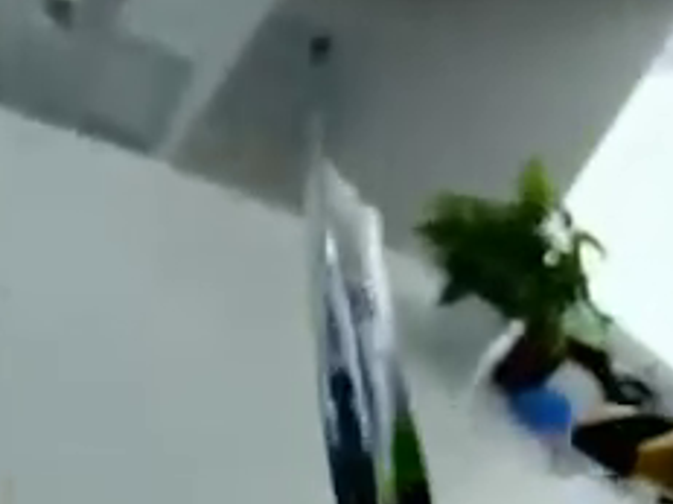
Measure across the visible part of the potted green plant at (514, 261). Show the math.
Actual size ~ 34.7 cm
Edges: (475, 195), (568, 350)
Size in the image = sqrt((568 - 475)**2 + (350 - 195)**2) = 181 px
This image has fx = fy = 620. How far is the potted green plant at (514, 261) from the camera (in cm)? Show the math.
Distance = focal length * actual size / size in the image = 620 * 34.7 / 181 = 118.9 cm
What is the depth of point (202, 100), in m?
2.880
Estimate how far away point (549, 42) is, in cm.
258.8
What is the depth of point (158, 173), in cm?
107.0
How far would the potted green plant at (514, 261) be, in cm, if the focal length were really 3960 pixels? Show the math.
Distance = focal length * actual size / size in the image = 3960 * 34.7 / 181 = 759.2 cm
